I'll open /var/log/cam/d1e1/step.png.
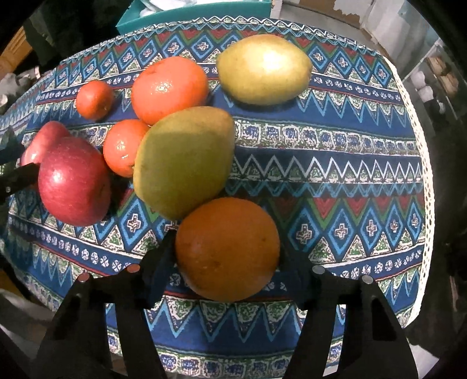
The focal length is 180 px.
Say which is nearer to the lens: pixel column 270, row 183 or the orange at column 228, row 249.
the orange at column 228, row 249

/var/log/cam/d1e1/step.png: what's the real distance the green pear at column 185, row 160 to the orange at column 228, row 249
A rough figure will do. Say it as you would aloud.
five centimetres

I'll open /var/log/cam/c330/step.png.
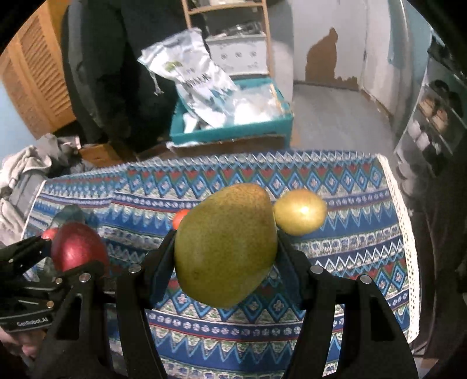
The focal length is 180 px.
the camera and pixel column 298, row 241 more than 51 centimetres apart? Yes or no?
no

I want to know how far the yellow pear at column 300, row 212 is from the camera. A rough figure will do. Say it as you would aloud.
twenty-three centimetres

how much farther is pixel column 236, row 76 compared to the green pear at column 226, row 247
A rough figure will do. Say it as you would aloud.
fifty-two centimetres

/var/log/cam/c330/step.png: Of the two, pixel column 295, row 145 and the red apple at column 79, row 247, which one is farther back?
pixel column 295, row 145

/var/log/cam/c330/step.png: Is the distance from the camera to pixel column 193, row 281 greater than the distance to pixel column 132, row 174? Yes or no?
no

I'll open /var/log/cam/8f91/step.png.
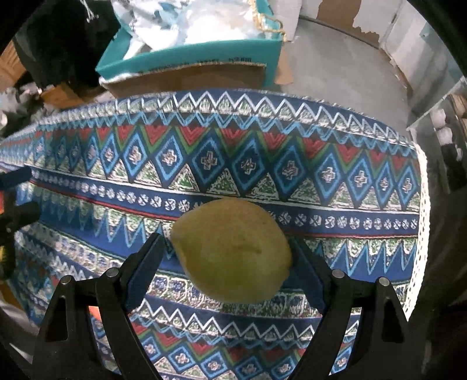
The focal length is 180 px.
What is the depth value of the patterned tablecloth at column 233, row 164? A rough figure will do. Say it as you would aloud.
fifteen centimetres

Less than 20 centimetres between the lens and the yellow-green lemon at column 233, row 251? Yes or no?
yes

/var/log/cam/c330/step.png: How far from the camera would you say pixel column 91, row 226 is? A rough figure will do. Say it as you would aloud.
thirty-three centimetres

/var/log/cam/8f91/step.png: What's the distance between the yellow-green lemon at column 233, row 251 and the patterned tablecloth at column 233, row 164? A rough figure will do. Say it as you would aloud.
eight centimetres

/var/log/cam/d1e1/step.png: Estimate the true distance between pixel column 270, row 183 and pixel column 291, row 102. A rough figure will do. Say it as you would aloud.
nine centimetres

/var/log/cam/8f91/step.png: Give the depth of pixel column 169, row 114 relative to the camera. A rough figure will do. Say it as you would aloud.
fifteen centimetres

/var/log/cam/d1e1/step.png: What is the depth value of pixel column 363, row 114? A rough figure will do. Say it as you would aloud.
fourteen centimetres

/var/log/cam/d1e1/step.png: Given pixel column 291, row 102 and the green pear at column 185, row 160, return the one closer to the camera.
the green pear at column 185, row 160

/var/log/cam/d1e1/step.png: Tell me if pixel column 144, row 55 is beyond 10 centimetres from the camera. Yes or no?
yes

